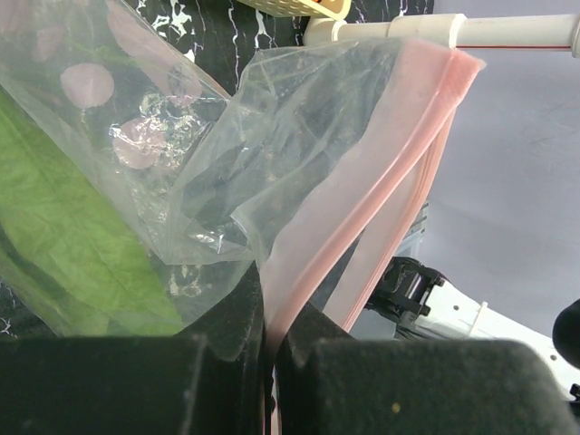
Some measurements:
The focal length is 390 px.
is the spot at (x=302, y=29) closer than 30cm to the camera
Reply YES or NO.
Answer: NO
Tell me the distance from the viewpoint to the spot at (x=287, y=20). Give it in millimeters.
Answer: The camera is 427mm from the spot at (x=287, y=20).
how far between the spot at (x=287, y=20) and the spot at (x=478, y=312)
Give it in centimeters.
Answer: Estimated: 43cm.
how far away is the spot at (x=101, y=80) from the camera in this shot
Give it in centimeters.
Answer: The spot at (x=101, y=80) sits about 29cm away.
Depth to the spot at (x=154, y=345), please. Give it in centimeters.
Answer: Approximately 3cm.
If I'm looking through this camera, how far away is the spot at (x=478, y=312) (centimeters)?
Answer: Depth: 52cm.
